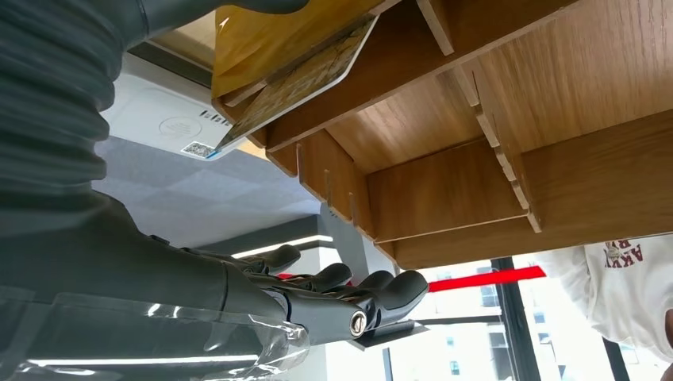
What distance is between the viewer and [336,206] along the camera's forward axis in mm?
216

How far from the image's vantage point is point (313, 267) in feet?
10.555
